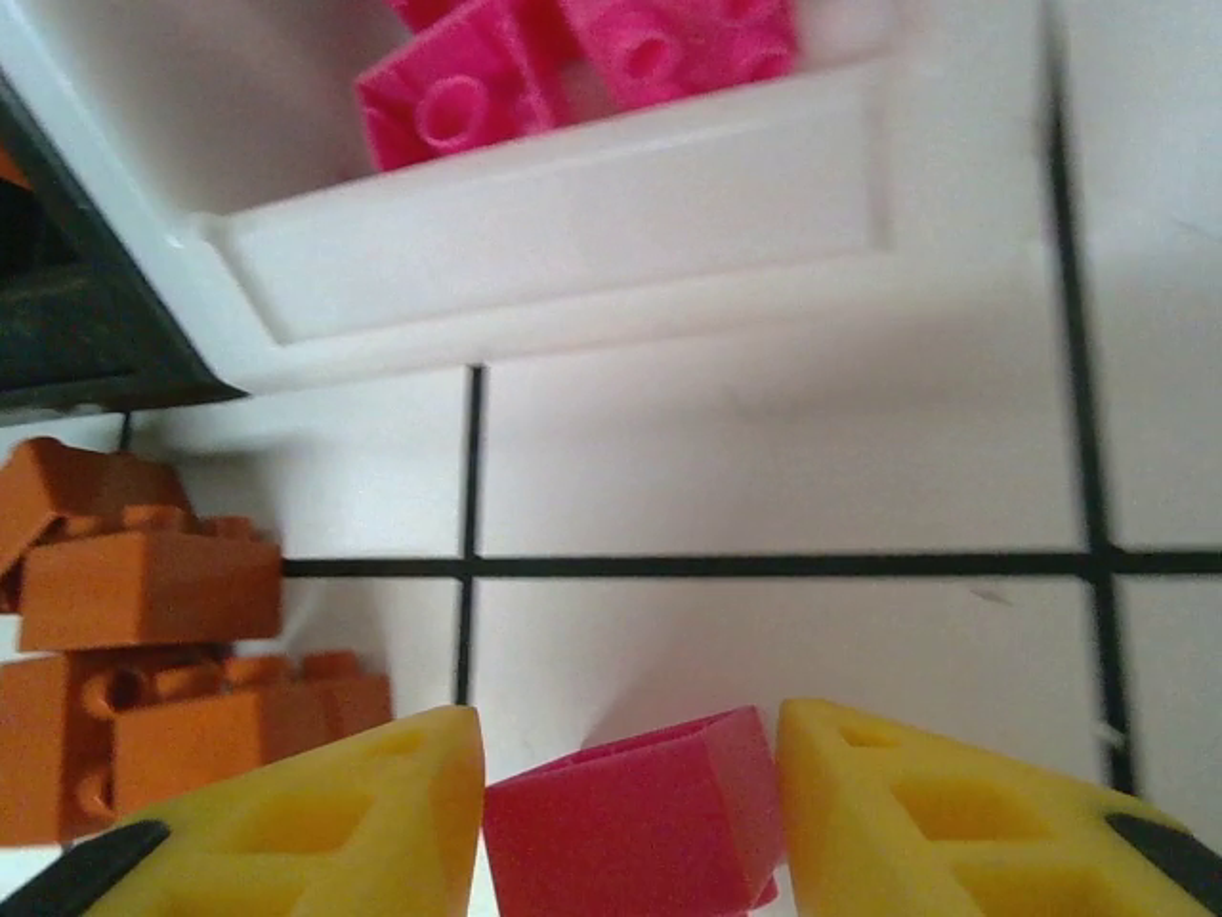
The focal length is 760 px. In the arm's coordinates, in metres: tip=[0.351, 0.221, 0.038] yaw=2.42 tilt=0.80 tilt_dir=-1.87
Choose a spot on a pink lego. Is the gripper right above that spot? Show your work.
Pink lego: pixel (632, 812)
Spot straight below the gripper: (627, 744)
Error right in the image ≈ 0.002 m
Error up in the image ≈ -0.008 m
Image right, in the arm's axes = (cos(yaw), sin(yaw)) = (cos(2.42), sin(2.42)) = (-0.751, 0.661)
Image up, in the arm's axes = (-sin(yaw), cos(yaw)) = (-0.661, -0.751)
Move = error right × image right + error up × image up = 0.002 × (-0.751, 0.661) + (-0.008) × (-0.661, -0.751) = (0.004, 0.007) m
Target = tip + move = (0.351, 0.221) + (0.004, 0.007) = (0.355, 0.228) m
Distance to move = √(0.004² + 0.007²) = 0.008 m
Lined up (within 0.02 m)? 0.008 < 0.02, so yes
